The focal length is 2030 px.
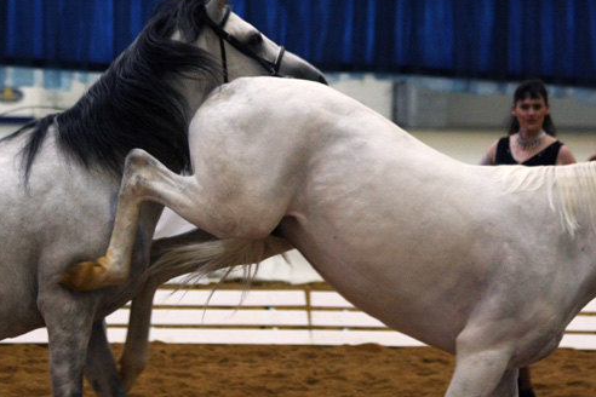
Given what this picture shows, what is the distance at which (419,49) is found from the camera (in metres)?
23.2

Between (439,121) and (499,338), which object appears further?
(439,121)

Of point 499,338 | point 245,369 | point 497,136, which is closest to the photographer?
point 499,338

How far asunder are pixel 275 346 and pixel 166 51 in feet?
25.9

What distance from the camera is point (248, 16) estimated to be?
21.9 metres

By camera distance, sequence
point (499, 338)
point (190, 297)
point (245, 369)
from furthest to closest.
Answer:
point (190, 297) > point (245, 369) > point (499, 338)

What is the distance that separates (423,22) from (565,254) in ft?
54.0

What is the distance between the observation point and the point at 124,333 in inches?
580

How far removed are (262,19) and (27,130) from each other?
14583mm

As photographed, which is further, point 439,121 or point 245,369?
point 439,121

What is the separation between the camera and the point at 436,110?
42297 mm

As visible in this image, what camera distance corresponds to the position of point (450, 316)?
22.3 feet

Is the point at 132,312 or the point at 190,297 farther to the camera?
the point at 190,297

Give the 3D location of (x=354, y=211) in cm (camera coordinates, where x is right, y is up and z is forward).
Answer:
(18, -4, 668)

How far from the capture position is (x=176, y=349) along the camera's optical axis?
14621 millimetres

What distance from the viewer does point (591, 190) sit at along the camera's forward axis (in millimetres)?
6963

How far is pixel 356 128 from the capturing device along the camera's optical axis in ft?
22.6

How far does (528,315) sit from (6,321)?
182 cm

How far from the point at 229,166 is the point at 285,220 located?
0.38 m

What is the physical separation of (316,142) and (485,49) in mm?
16842

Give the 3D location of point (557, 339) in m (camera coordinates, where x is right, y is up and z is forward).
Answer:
(0.88, -0.48, 6.88)

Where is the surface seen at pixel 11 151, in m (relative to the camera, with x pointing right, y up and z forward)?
(-1.04, 0.17, 7.36)

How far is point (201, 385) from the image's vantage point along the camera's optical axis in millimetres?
12591
